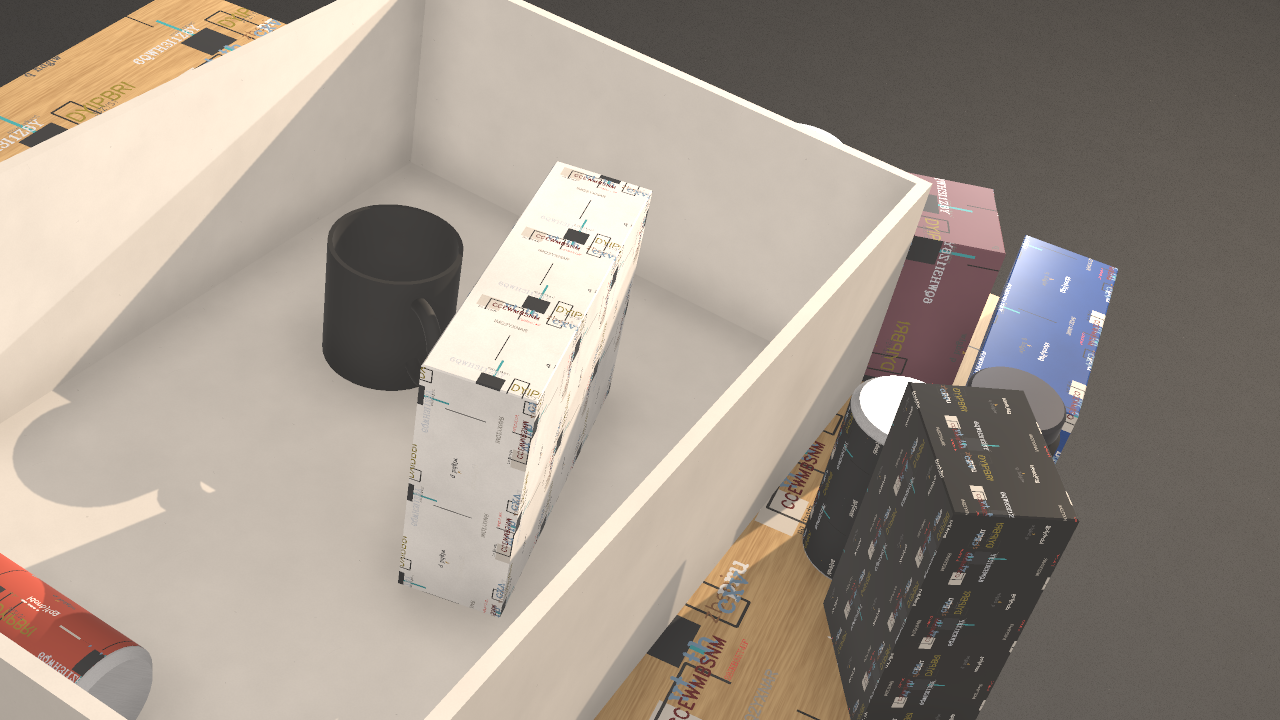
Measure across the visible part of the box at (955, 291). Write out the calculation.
True span ≈ 6.2 cm
Opposite edges: (899, 278), (987, 299)
Apparent span = √((987 − 899)² + (299 − 278)²) = 90 px
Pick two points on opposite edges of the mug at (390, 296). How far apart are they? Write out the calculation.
True span ≈ 12.1 cm
Opposite edges: (382, 389), (398, 205)
Apparent span = √((398 − 382)² + (389 − 205)²) = 185 px
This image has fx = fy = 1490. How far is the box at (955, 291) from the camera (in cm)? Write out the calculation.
Depth = focal length × true span / apparent span = 1490 × 6.2 / 90 = 102.6 cm
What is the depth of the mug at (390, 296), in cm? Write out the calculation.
Depth = focal length × true span / apparent span = 1490 × 12.1 / 185 = 97.5 cm
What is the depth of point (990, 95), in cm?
314.9
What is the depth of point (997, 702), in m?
1.881
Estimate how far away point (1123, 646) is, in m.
1.994
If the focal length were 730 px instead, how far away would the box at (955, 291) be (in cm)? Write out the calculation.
Depth = focal length × true span / apparent span = 730 × 6.2 / 90 = 50.3 cm
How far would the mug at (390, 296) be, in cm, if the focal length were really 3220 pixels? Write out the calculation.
Depth = focal length × true span / apparent span = 3220 × 12.1 / 185 = 210.6 cm
